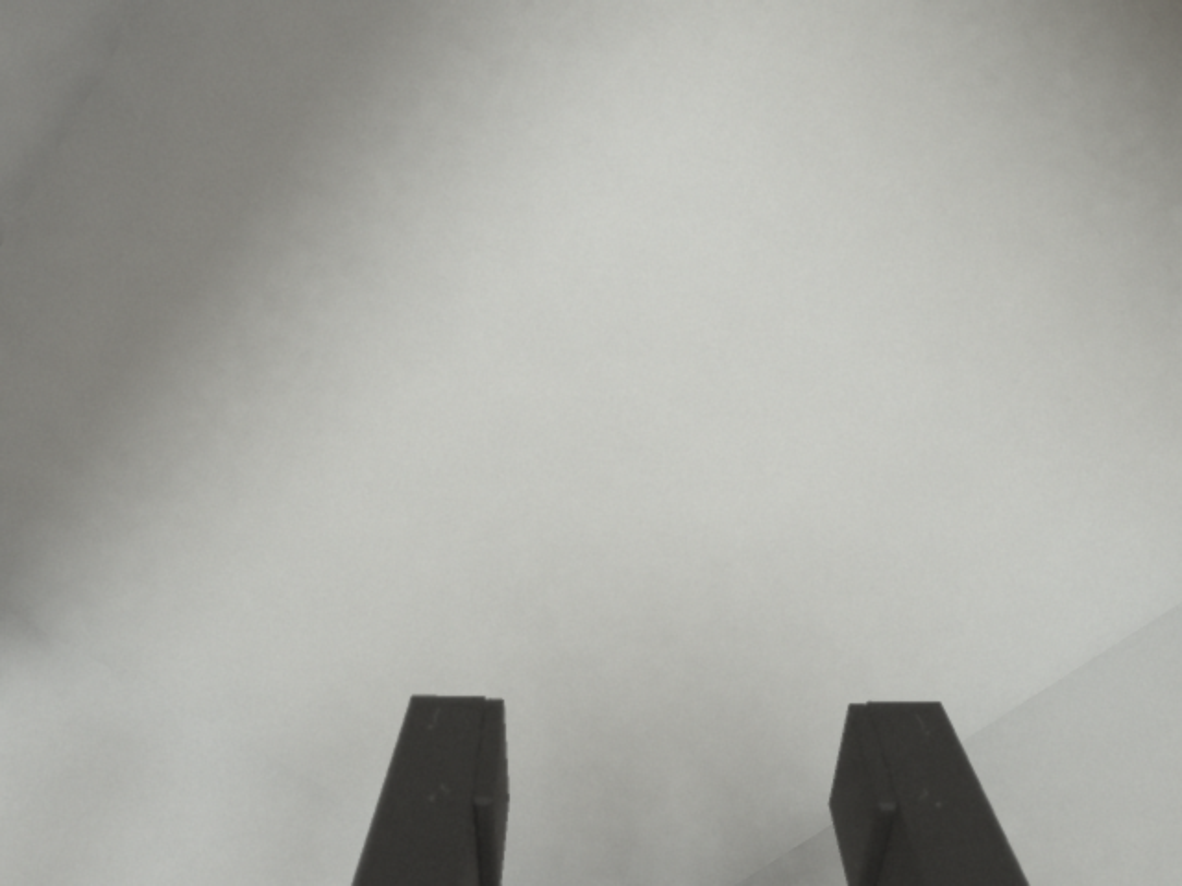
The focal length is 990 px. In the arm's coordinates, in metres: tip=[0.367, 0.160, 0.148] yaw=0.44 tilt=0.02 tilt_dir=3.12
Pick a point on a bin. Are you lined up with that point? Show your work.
Bin: pixel (586, 425)
Going straight down, the gripper lands at: (655, 436)
Gap right in the picture ≈ -0.013 m
Gap up in the picture ≈ 0.002 m
Picture right, in the arm's axes = (cos(yaw), sin(yaw)) = (cos(0.44), sin(0.44)) = (0.905, 0.426)
Picture up, in the arm's axes = (-sin(yaw), cos(yaw)) = (-0.426, 0.905)
Move = gap right · picture right + gap up · picture up = -0.013 · (0.905, 0.426) + 0.002 · (-0.426, 0.905) = (-0.013, -0.004) m
New position = tip + move = (0.367, 0.160) + (-0.013, -0.004) = (0.354, 0.156) m
Distance to move = √((-0.013)² + (-0.004)²) = 0.014 m
Lined up (within 0.02 m)? 0.014 < 0.02, so yes
